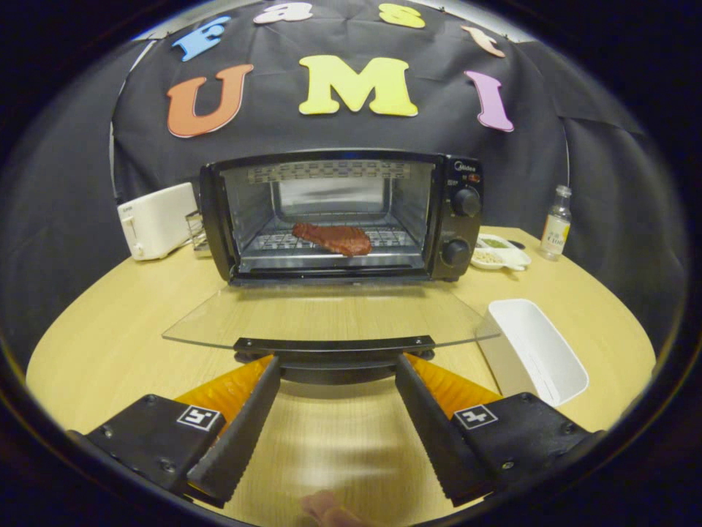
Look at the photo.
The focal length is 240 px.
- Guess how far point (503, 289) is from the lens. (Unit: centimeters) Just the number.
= 30.5
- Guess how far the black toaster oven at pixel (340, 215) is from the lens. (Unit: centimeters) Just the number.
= 47.9
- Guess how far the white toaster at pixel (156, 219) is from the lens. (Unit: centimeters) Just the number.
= 37.4
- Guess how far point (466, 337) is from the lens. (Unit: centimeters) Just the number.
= 22.0
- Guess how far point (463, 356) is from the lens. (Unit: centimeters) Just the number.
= 19.7
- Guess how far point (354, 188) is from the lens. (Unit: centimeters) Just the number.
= 46.4
